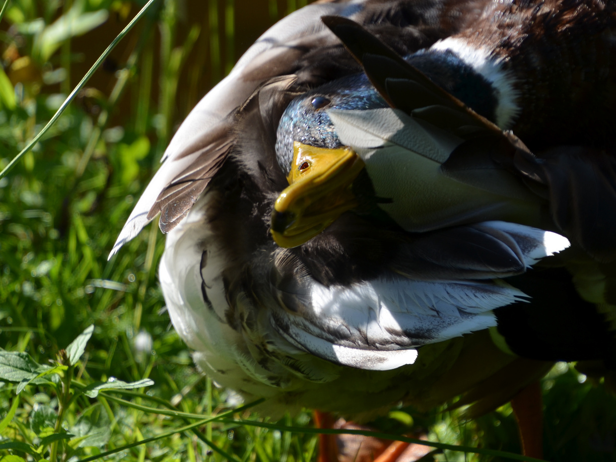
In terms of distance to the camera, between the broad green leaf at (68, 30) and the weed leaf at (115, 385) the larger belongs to the broad green leaf.
